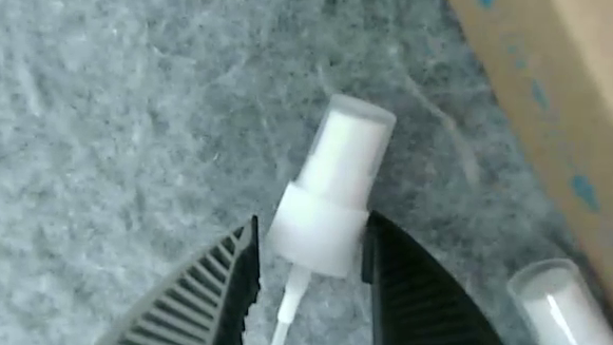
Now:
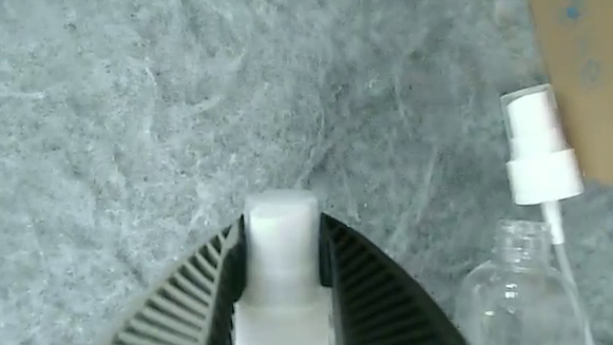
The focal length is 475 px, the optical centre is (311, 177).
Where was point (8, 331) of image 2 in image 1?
out of view
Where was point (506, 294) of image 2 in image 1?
out of view
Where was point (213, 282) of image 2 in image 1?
on the gripper
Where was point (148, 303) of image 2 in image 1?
on the gripper
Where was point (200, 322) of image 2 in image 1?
on the gripper
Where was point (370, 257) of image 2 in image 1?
on the gripper
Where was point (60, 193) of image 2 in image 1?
out of view
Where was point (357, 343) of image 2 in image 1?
on the gripper
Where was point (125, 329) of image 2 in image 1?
on the gripper
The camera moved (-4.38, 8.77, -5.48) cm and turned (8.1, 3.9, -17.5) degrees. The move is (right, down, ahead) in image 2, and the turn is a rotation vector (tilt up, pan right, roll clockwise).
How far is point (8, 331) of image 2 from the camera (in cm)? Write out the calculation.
Same point in image 1: out of view, so can't triangulate
Estimated depth ≈ 18.4 cm
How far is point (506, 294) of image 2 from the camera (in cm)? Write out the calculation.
Same point in image 1: out of view, so can't triangulate
Estimated depth ≈ 18.5 cm
